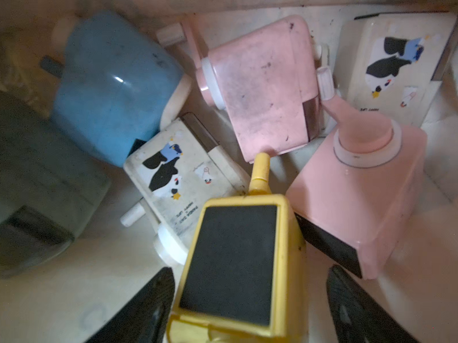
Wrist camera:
<question>Give me the depth of the grey-green at pixel (27, 178).</question>
<answer>9.9 centimetres</answer>
<question>What's the sideways correction so the jaws line up with the grey-green at pixel (27, 178)?</question>
<answer>Left 11.6 centimetres</answer>
<question>For the grey-green at pixel (27, 178), give the up-or-down offset from the gripper's boresight in the wrist image.</question>
<answer>Up 3.9 centimetres</answer>
